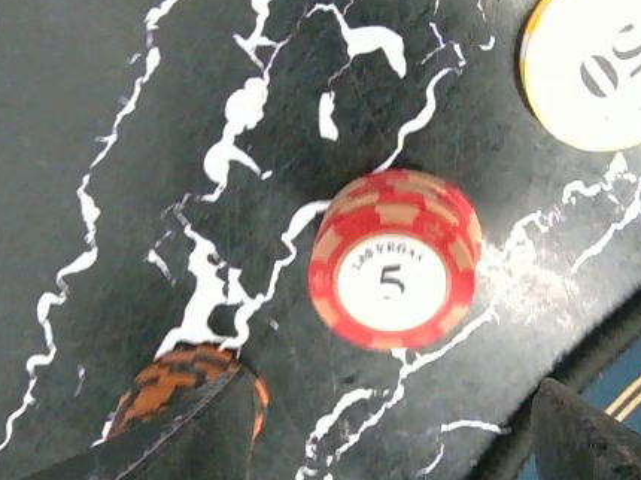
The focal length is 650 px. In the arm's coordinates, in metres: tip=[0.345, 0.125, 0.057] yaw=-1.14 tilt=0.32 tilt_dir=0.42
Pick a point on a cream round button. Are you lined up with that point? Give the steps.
Cream round button: at (613, 48)
Spot straight below the gripper: (388, 356)
Gap right in the image ~ 0.049 m
Gap up in the image ~ 0.068 m
Image right, in the arm's axes = (cos(yaw), sin(yaw)) = (cos(-1.14), sin(-1.14)) = (0.418, -0.909)
Image up, in the arm's axes = (-sin(yaw), cos(yaw)) = (0.909, 0.418)
Move = gap right * image right + gap up * image up = 0.049 * (0.418, -0.909) + 0.068 * (0.909, 0.418) = (0.082, -0.016) m
Goal = tip + move = (0.345, 0.125) + (0.082, -0.016) = (0.427, 0.109) m
Length of the move = sqrt(0.082**2 + (-0.016)**2) = 0.084 m
Lined up (within 0.02 m)? 0.084 >= 0.02, so no
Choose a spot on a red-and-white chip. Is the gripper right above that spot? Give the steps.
Red-and-white chip: at (398, 245)
Spot straight below the gripper: (388, 356)
Gap right in the image ~ 0.002 m
Gap up in the image ~ 0.030 m
Image right, in the arm's axes = (cos(yaw), sin(yaw)) = (cos(-1.14), sin(-1.14)) = (0.418, -0.909)
Image up, in the arm's axes = (-sin(yaw), cos(yaw)) = (0.909, 0.418)
Move = gap right * image right + gap up * image up = 0.002 * (0.418, -0.909) + 0.030 * (0.909, 0.418) = (0.028, 0.011) m
Goal = tip + move = (0.345, 0.125) + (0.028, 0.011) = (0.373, 0.136) m
Length of the move = sqrt(0.028**2 + 0.011**2) = 0.030 m
Lined up (within 0.02 m)? 0.030 >= 0.02, so no
